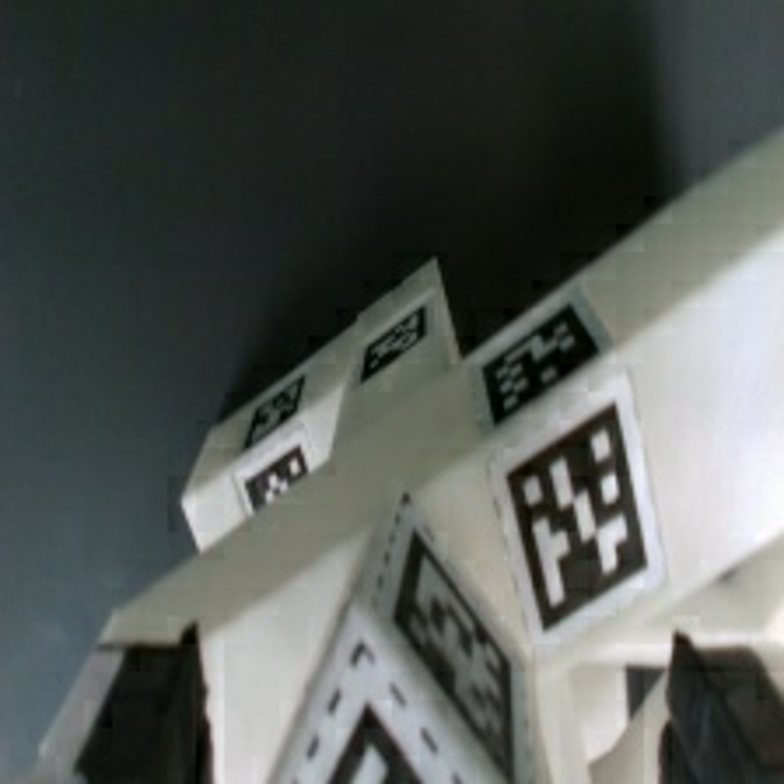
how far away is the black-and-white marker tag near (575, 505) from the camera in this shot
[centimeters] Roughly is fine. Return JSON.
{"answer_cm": 10}
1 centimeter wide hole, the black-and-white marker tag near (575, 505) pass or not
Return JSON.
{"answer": false}
